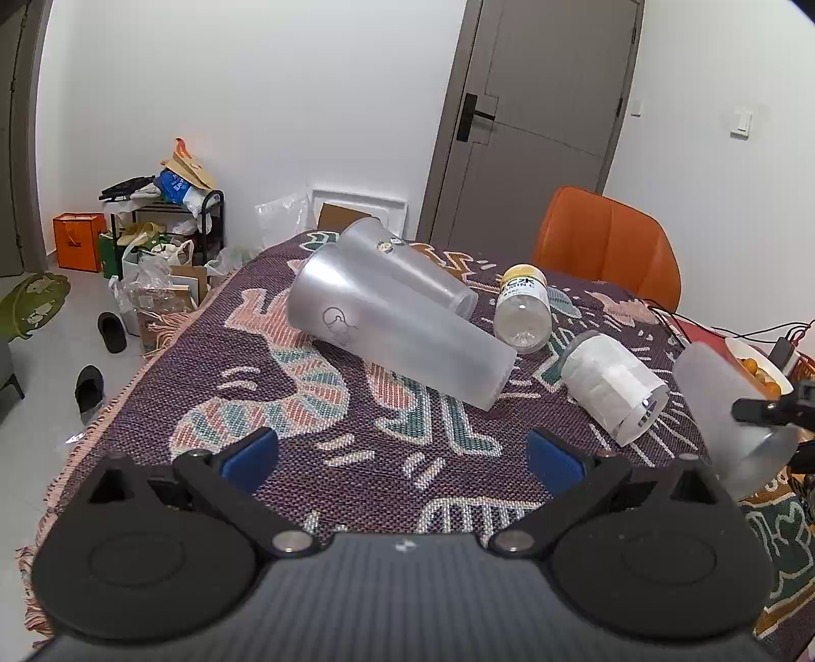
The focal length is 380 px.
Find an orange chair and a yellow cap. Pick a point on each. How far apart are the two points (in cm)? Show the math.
Orange chair: pixel (607, 249), depth: about 86.6 cm
Yellow cap: pixel (524, 272), depth: about 42.3 cm
Gap across the image: about 41.8 cm
Depth gap = 86.6 - 42.3 = 44.3 cm
Total distance = sqrt(gap across the image^2 + depth gap^2) = sqrt(41.8^2 + 44.3^2) = 60.9 cm
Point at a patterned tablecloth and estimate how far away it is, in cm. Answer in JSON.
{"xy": [305, 408], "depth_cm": 26.5}
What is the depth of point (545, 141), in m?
1.499
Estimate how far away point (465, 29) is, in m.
1.216
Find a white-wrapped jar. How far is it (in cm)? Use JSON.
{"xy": [614, 384], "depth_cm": 28.0}
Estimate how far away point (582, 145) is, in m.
1.491
